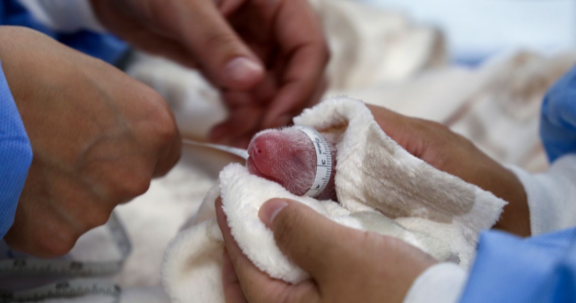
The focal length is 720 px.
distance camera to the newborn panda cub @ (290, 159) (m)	0.41
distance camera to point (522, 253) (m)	0.35
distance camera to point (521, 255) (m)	0.35
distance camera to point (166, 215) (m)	0.60
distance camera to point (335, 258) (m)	0.36
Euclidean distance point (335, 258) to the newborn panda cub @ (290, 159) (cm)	7
